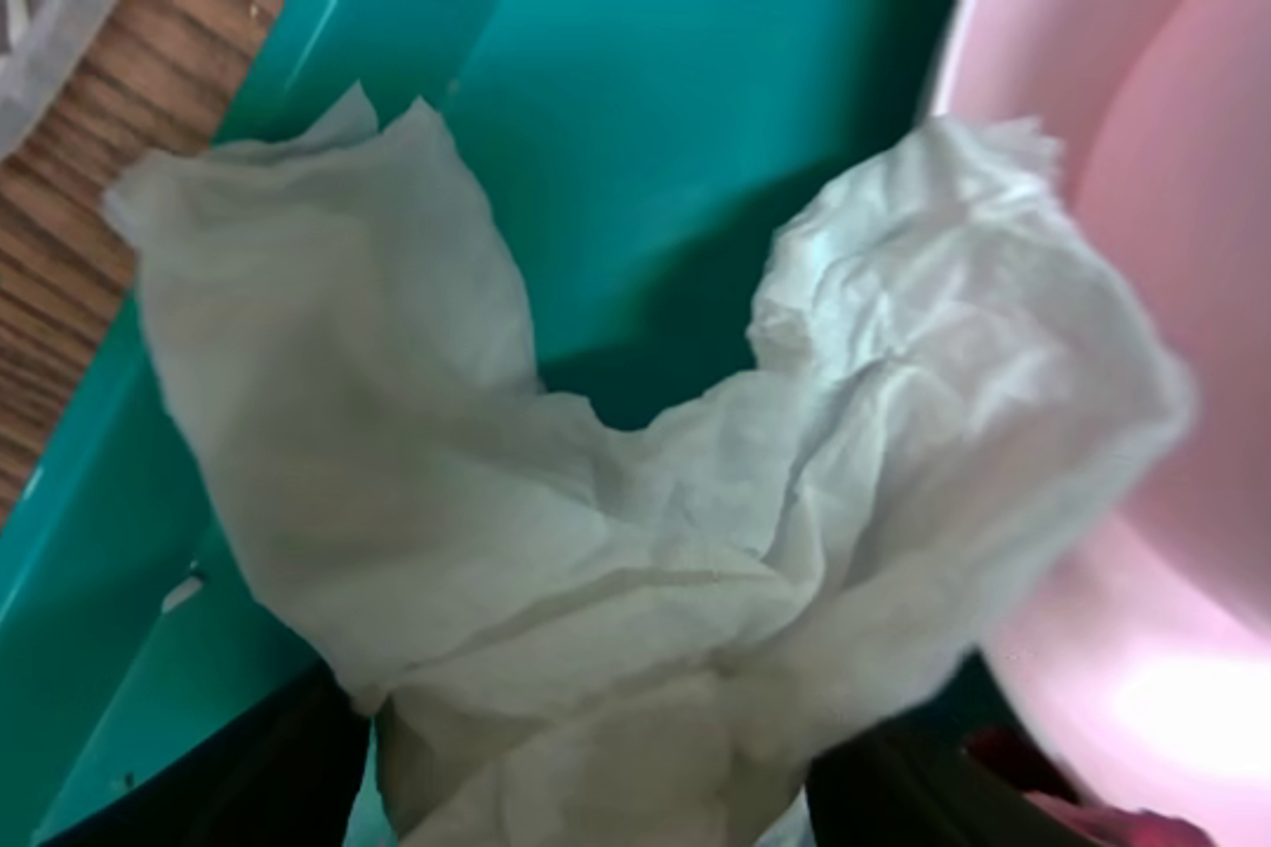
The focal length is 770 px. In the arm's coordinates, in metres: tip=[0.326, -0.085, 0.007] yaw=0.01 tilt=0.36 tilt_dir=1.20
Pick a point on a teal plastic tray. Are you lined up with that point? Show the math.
Teal plastic tray: at (657, 118)
Where the gripper would land: (580, 695)
Offset right in the image ≈ 0.011 m
Offset up in the image ≈ 0.073 m
Image right, in the arm's axes = (cos(yaw), sin(yaw)) = (cos(0.01), sin(0.01)) = (1.000, 0.010)
Image up, in the arm's axes = (-sin(yaw), cos(yaw)) = (-0.010, 1.000)
Move = offset right × image right + offset up × image up = 0.011 × (1.000, 0.010) + 0.073 × (-0.010, 1.000) = (0.010, 0.073) m
Goal = tip + move = (0.326, -0.085) + (0.010, 0.073) = (0.336, -0.012) m
Length of the move = √(0.010² + 0.073²) = 0.074 m
Lined up (within 0.02 m)? 0.074 ≥ 0.02, so no
